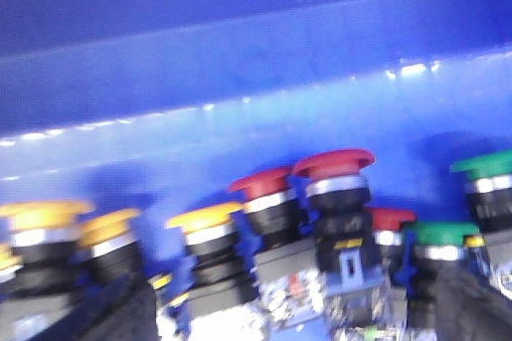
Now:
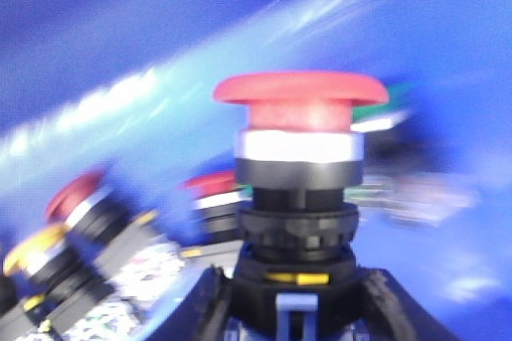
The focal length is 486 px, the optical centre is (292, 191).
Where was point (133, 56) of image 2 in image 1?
[353, 46]
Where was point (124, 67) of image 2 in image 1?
[340, 54]
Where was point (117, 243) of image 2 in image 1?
[284, 246]
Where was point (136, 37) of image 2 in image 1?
[363, 27]
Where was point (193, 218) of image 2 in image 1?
hidden
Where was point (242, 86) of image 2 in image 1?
moved
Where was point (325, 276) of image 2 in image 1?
moved
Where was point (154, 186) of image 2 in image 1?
hidden
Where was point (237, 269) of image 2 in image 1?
on the gripper
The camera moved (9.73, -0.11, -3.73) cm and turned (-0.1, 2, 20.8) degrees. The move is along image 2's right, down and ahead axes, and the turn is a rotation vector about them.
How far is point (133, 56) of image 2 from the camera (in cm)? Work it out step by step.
Match in image 1: (353, 46)
Lens distortion: small
With the camera's turn undone = (353, 46) rotated by (0.1, -2, -20.8) degrees = (281, 36)
Shift in x = 281 − 133 = 148 px
Pixels from centre = 281 − 292 = -11 px
Depth = (focal length × move right − pixels from centre × move ahead) / shift = (486 × 9.73 − (-11) × (-3.73)) / 148 = (4728.78 − 41.03) / 148 = 4687.75 / 148 = 31.7 cm
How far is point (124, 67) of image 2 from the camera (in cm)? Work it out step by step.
Match in image 1: (340, 54)
Lens distortion: small
With the camera's turn undone = (340, 54) rotated by (0.1, -2, -20.8) degrees = (271, 48)
Shift in x = 271 − 124 = 147 px
Pixels from centre = 271 − 292 = -21 px
Depth = (focal length × move right − pixels from centre × move ahead) / shift = (486 × 9.73 − (-21) × (-3.73)) / 147 = (4728.78 − 78.33) / 147 = 4650.45 / 147 = 31.6 cm
